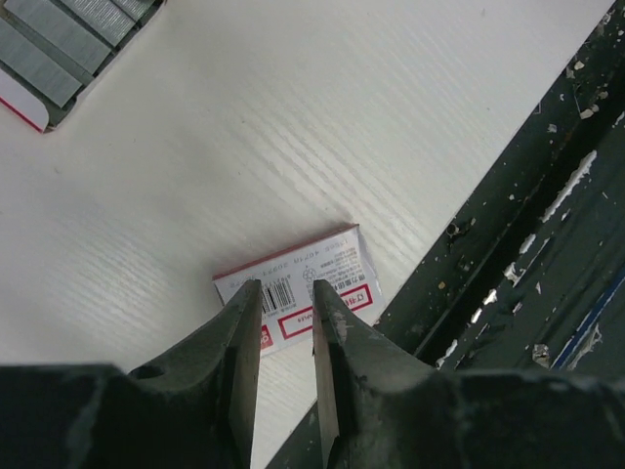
### Would you say pixel (169,358) sits under 200 millimetres away from the camera? Return a boolean.
True

### Give me the range from the camera to pixel (29,388). (Unit: millimeters) A rough figure will do. Don't use digits.
Thirty-two millimetres.

### what's the real distance pixel (571,215) to pixel (275,169)
(Unit: millimeters) A rough figure will do. Don't use digits.
One hundred fifty-nine millimetres.

### I want to know how far pixel (615,363) is from the camera. (Unit: millimeters) A rough figure will do. Don't use digits.
Two hundred forty-two millimetres.

### From this vantage point, how far off is pixel (571,215) in millimeters? A rough figure will do. Don't use digits.
Two hundred twenty-seven millimetres.

### how far past pixel (427,191) is pixel (597,46), depth-wise
(Unit: millimeters) A rough figure will do. Don't use digits.
Thirty-eight millimetres.

### From this vantage point, how far off is pixel (275,169) in millimeters? A rough figure will do. Don't use digits.
One hundred eighty-three millimetres.

### Could you work out the distance between pixel (615,363) and pixel (169,358) in millimeters? A rough figure will do. Don't use digits.
Two hundred fifty-nine millimetres.

